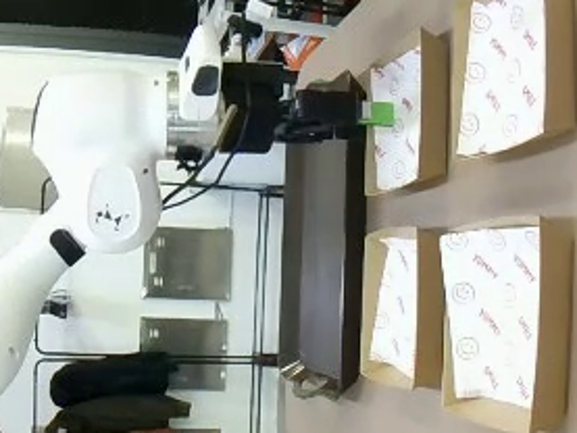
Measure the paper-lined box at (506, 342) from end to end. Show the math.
Physical span ~ 14.9 cm
Edges: (506, 219), (506, 429)
Span in the image = 429 - 219 = 210 px
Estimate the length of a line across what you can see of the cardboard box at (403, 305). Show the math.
Physical span ~ 15.3 cm
Edges: (403, 227), (403, 388)
Span in the image = 388 - 227 = 161 px
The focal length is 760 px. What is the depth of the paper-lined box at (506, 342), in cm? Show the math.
Distance from the camera = focal length * physical span / span in the image = 760 * 14.9 / 210 = 53.9 cm
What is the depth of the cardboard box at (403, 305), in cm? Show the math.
Distance from the camera = focal length * physical span / span in the image = 760 * 15.3 / 161 = 72.2 cm
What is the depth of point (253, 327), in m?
4.337
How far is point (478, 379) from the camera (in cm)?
55.9
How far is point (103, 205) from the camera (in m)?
0.691
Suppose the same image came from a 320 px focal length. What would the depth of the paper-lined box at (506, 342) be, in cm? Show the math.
Distance from the camera = focal length * physical span / span in the image = 320 * 14.9 / 210 = 22.7 cm
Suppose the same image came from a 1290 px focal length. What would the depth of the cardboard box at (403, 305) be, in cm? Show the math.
Distance from the camera = focal length * physical span / span in the image = 1290 * 15.3 / 161 = 122.6 cm
